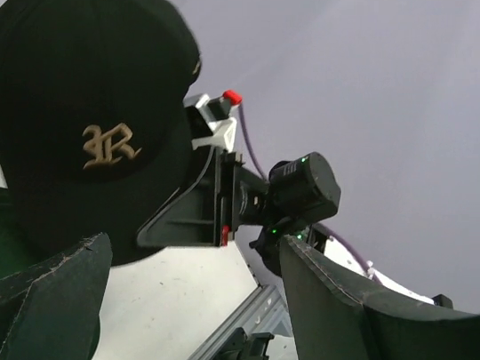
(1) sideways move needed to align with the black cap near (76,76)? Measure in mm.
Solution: 81 mm to the left, roughly.
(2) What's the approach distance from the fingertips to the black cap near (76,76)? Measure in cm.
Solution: Around 12.5 cm to go.
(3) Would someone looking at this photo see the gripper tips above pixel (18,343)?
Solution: Yes.
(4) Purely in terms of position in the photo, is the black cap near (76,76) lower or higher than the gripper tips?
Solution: The black cap near (76,76) is higher in the photo.
